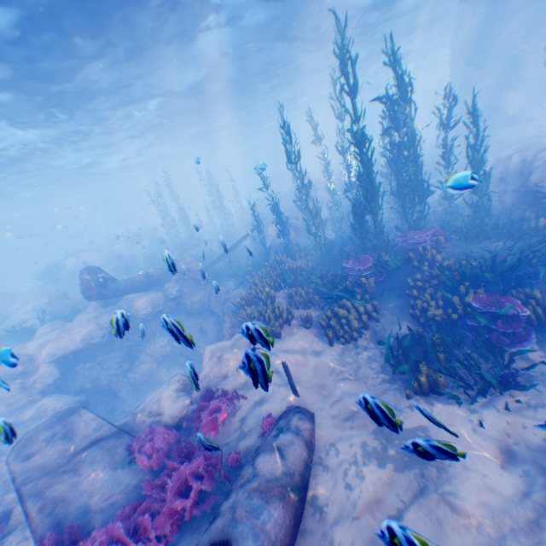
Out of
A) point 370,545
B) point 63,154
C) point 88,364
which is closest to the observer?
point 370,545

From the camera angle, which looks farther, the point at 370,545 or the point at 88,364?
the point at 88,364

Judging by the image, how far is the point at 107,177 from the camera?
4469 centimetres

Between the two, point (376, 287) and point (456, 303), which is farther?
point (376, 287)

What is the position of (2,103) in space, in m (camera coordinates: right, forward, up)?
(-14.36, 14.47, 8.98)

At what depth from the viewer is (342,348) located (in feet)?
26.2

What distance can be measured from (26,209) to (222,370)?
207ft

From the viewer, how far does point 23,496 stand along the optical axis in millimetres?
5715

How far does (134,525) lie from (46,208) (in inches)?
2859

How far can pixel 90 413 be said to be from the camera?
761 cm

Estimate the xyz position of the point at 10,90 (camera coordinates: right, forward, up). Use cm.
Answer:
(-1308, 1361, 908)

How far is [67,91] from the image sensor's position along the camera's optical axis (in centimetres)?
1538

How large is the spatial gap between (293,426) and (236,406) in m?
1.94

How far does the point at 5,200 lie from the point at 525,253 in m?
53.9

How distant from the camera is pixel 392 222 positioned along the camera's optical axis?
16.3m

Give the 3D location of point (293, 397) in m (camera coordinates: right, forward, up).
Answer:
(0.52, 6.73, -3.08)

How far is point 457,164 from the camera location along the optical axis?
2438cm

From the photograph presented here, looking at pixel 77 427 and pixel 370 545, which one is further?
pixel 77 427

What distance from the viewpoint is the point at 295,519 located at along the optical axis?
4.38 meters

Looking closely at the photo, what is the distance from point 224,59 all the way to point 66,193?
44562 mm

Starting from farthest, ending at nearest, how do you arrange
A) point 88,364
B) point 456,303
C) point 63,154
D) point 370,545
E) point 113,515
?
1. point 63,154
2. point 88,364
3. point 456,303
4. point 113,515
5. point 370,545

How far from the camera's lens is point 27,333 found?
16953 millimetres

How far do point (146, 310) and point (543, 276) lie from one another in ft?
55.2
